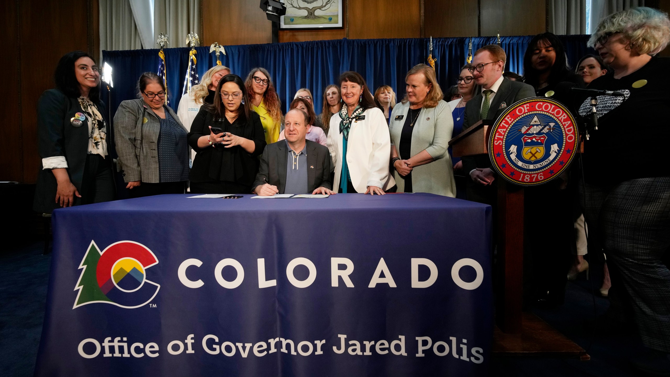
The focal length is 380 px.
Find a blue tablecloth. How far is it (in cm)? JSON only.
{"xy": [270, 287], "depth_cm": 154.5}
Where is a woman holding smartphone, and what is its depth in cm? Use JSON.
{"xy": [226, 141], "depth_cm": 237.3}
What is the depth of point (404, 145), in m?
2.751
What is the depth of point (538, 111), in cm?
168.5
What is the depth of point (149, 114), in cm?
268.1
